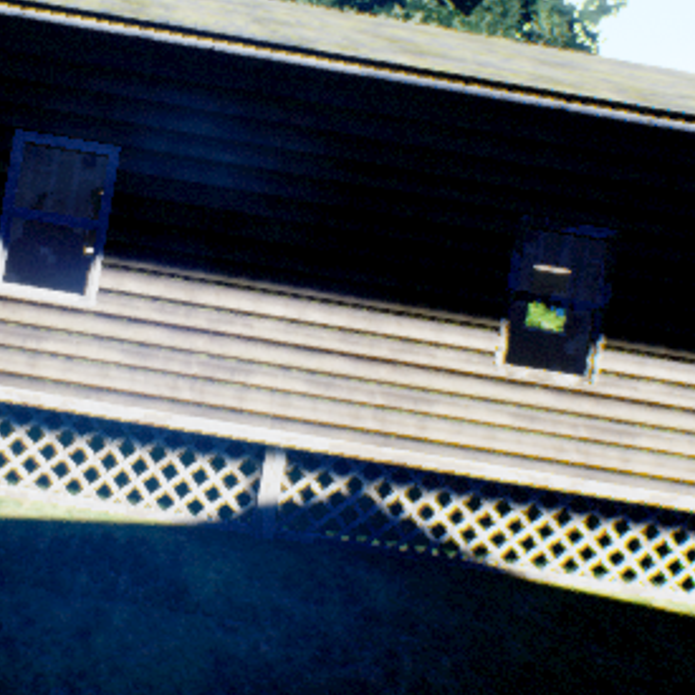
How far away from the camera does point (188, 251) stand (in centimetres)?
769

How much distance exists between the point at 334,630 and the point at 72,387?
3176 millimetres

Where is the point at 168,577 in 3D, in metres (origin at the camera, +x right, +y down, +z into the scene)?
(-1.51, 1.88, 6.84)

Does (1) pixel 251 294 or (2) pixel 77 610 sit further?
(1) pixel 251 294

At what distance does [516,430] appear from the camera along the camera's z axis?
872cm

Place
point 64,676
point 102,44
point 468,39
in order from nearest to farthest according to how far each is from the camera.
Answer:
point 64,676
point 102,44
point 468,39

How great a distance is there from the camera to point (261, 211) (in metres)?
7.81

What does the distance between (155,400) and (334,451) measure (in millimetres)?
1803

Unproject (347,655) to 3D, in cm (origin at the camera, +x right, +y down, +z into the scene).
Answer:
(-5, 158, 458)

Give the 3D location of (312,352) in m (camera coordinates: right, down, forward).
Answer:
(-0.38, 0.03, 8.12)

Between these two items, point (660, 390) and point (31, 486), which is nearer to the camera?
point (31, 486)

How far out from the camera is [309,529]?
8453 millimetres

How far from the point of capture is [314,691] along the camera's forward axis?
4139mm

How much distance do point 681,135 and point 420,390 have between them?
10.6 feet

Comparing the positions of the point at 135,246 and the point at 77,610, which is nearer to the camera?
the point at 77,610

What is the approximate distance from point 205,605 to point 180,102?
4.47 metres

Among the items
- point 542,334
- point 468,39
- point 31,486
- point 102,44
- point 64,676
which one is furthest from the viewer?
point 542,334

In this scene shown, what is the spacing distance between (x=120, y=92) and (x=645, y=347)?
5.77m

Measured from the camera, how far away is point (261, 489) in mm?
8198

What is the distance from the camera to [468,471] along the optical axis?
8.54 metres

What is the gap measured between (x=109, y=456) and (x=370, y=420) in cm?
343

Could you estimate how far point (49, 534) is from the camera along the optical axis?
7.05 m

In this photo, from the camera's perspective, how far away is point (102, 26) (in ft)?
19.9
